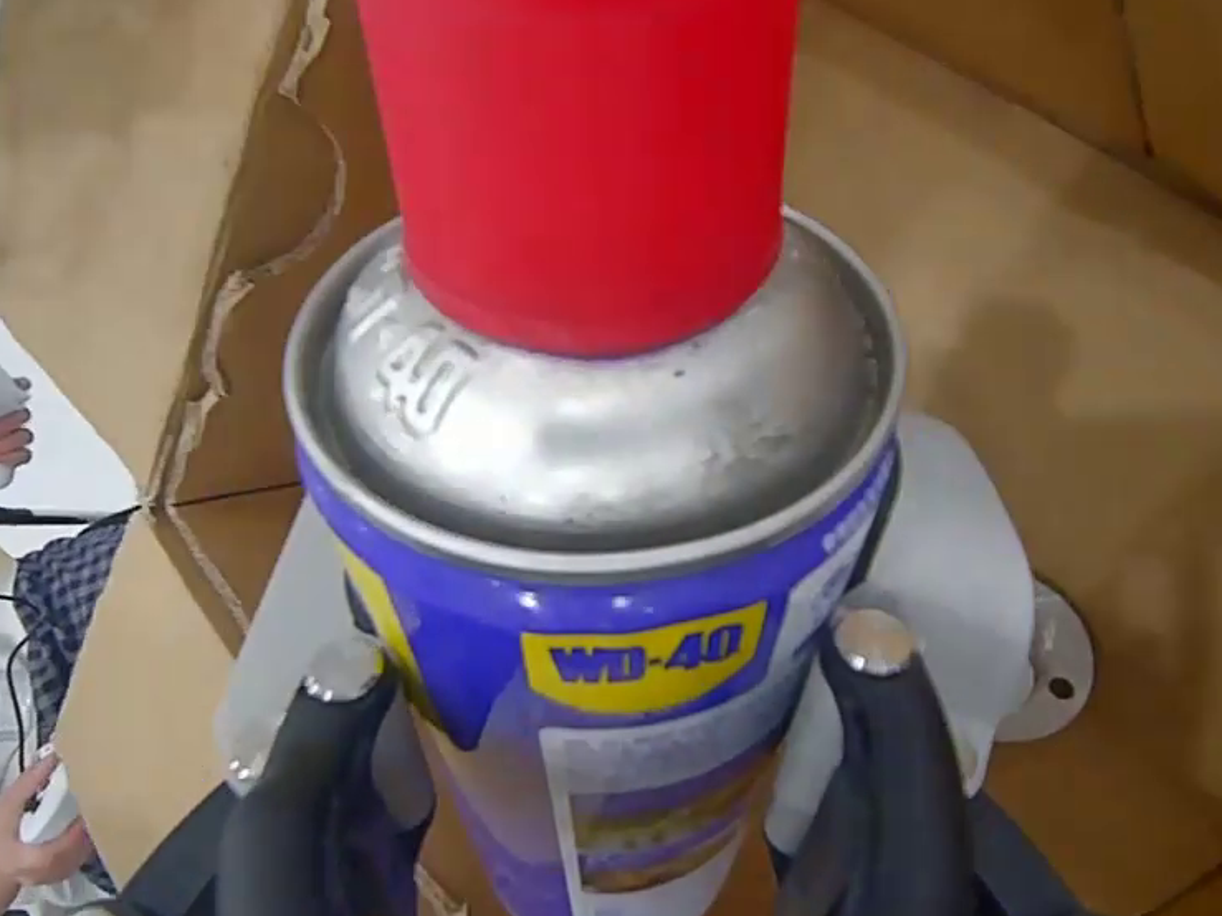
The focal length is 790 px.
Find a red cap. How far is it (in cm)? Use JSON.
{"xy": [574, 106], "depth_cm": 5.5}
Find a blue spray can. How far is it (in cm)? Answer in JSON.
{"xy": [619, 558], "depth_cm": 6.6}
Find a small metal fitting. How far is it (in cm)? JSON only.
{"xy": [1059, 665], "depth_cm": 22.7}
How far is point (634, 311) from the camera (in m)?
0.07
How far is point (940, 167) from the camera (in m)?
0.23
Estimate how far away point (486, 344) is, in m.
0.07
